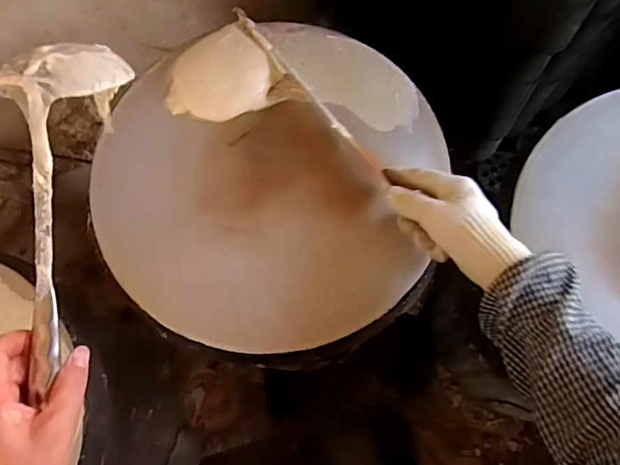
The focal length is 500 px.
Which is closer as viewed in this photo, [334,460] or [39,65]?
[39,65]

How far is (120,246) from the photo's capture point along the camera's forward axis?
1.722 feet

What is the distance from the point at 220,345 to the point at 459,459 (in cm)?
112.0

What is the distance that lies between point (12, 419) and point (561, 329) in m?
0.371

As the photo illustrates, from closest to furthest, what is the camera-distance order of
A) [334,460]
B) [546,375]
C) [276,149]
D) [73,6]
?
[546,375], [276,149], [73,6], [334,460]

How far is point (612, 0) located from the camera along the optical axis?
705 mm

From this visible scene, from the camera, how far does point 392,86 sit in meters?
0.582

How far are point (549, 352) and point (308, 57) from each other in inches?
16.70

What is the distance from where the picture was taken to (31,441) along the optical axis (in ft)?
1.055

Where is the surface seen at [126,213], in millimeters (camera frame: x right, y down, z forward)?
(-195, -21, 531)

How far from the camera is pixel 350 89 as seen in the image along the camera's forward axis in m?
0.583

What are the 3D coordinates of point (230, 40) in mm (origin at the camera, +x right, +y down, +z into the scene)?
(-94, -227, 586)

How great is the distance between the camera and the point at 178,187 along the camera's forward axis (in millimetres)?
540

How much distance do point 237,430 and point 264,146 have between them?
57.8 cm

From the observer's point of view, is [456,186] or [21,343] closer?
[21,343]

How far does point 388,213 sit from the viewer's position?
50.1 cm

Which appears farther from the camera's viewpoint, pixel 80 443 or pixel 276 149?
pixel 276 149

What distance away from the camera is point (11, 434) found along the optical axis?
31.6cm

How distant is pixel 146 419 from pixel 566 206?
57.4cm

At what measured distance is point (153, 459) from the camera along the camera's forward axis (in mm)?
694

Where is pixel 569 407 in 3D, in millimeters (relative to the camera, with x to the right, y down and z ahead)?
(179, 120, 338)

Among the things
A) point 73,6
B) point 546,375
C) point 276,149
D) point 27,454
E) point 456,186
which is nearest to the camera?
point 27,454

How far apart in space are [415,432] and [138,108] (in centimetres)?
107.4
